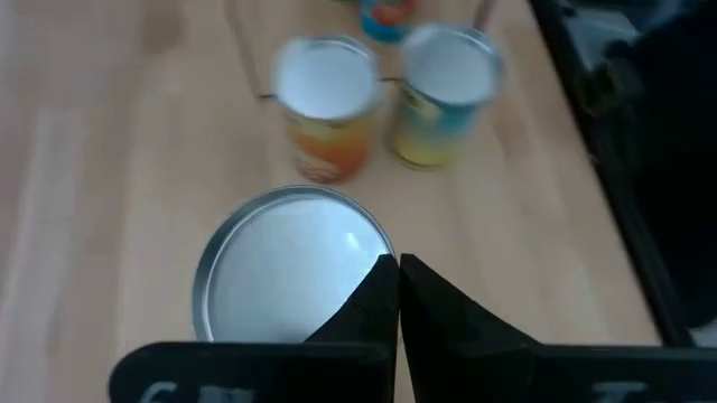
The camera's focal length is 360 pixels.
How wide is the top can near column 454, row 62, so I know how far to open the claw? Don't use digits.
seven centimetres
I'm about to grab the silver lid near column 325, row 78. How wide is it? Don't use digits.
seven centimetres
I want to know how far the top can near column 454, row 62 is from the camera. Don't use digits.
twenty-four centimetres
Tell me the distance from the viewpoint to the silver lid near column 325, row 78. Don't use digits.
twenty-three centimetres
